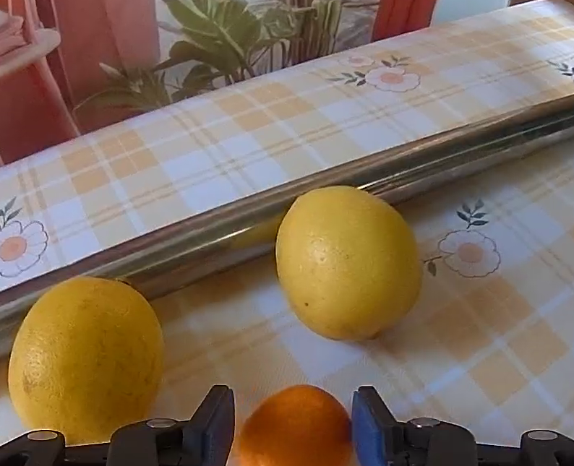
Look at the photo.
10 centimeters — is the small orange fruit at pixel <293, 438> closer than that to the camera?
nope
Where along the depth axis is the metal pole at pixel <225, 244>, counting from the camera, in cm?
Its depth is about 22.2 centimeters.
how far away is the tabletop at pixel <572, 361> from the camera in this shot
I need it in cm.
It's 20.6 centimeters away.
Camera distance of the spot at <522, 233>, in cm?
25.9 centimeters or so.
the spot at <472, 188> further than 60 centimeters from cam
nope
